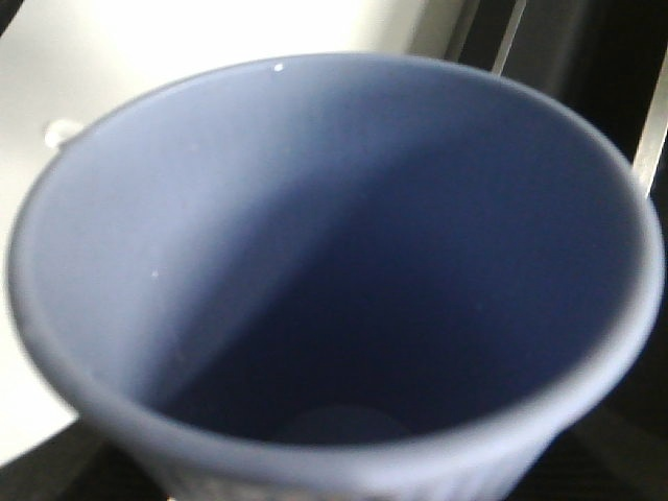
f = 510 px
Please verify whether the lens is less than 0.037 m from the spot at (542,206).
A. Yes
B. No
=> B. No
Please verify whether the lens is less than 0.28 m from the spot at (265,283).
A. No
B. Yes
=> B. Yes
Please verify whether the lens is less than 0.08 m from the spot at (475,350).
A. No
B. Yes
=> A. No
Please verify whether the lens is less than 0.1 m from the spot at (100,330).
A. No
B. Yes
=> B. Yes
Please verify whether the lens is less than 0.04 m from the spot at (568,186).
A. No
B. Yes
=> A. No
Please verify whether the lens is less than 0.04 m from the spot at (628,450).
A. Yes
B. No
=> B. No
